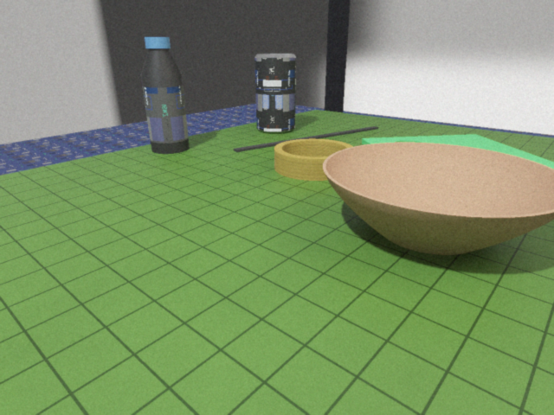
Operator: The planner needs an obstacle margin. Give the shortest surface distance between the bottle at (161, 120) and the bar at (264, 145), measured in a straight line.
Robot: 6.5 cm
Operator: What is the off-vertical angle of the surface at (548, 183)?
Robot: 33°
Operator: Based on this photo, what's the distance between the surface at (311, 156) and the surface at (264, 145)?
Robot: 14.7 cm
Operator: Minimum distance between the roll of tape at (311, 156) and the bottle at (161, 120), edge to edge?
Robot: 14.3 cm
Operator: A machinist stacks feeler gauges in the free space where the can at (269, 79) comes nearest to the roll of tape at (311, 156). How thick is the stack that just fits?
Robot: 14.1 cm
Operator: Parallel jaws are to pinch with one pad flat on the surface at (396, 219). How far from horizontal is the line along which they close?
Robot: 36°
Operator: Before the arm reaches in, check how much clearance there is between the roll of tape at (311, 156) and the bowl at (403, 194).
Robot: 5.8 cm
